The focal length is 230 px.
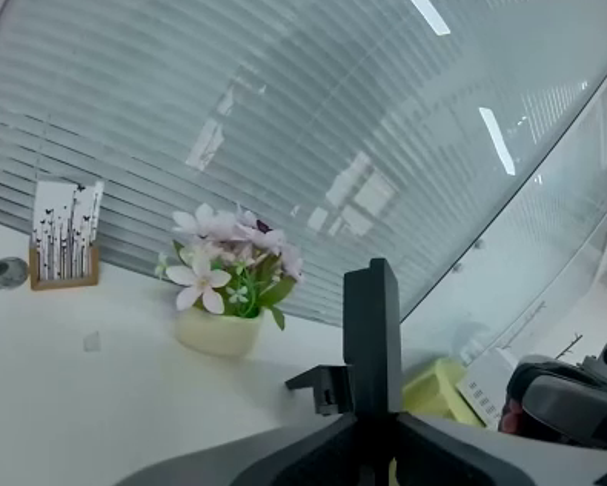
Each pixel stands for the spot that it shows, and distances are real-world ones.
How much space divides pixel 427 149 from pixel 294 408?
1.775 feet

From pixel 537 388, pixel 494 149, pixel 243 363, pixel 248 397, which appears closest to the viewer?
pixel 537 388

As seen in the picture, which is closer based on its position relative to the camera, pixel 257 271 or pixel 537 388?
pixel 537 388

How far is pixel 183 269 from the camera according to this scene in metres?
0.254

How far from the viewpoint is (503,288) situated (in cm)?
75.3

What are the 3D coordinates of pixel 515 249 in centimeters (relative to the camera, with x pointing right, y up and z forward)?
(77.8, 1.7, 64.3)

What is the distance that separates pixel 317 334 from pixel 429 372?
0.636 meters

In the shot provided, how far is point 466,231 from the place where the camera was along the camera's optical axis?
1.833 feet

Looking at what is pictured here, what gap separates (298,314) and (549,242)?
1140mm

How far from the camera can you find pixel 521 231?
596mm

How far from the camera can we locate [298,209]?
17.42 inches

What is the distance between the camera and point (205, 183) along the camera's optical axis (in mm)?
384

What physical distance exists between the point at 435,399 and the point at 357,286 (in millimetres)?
885

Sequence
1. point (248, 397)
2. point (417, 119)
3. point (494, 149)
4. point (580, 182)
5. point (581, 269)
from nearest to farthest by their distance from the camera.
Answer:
point (248, 397), point (417, 119), point (494, 149), point (580, 182), point (581, 269)

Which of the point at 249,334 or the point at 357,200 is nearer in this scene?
the point at 249,334

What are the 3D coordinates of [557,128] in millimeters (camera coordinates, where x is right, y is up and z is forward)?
(705, 415, 427)

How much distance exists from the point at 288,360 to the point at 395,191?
0.400 metres

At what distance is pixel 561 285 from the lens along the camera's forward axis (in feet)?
3.331

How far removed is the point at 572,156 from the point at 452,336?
89.6 cm

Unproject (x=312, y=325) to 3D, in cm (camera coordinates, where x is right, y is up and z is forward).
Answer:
(1.6, -19.7, 54.2)

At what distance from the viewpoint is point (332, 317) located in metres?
0.597

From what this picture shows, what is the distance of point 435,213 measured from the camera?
51.0 centimetres

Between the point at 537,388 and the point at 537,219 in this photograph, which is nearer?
the point at 537,388
